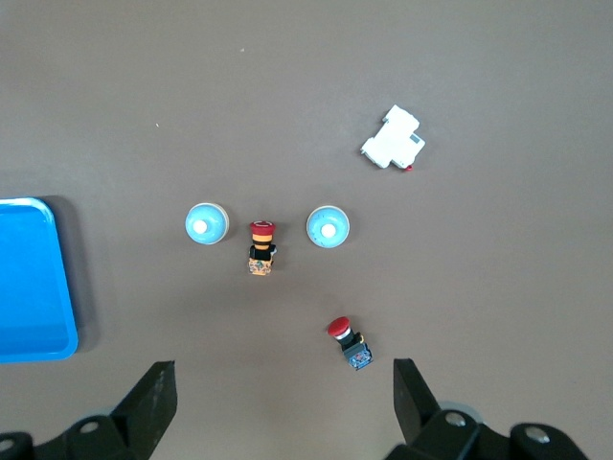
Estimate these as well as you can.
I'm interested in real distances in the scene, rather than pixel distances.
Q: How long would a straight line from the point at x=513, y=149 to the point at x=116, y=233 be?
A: It's about 24.2 inches.
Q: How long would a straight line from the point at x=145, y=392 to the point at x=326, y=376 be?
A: It's about 20.7 inches.
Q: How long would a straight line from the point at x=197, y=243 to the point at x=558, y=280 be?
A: It's about 22.0 inches.
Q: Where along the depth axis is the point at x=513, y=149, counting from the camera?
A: About 21.0 inches from the camera.
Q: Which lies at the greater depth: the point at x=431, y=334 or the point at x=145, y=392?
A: My answer is the point at x=431, y=334.
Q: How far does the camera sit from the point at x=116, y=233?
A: Depth: 23.0 inches.
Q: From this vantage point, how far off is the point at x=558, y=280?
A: The camera is 22.1 inches from the point at x=558, y=280.
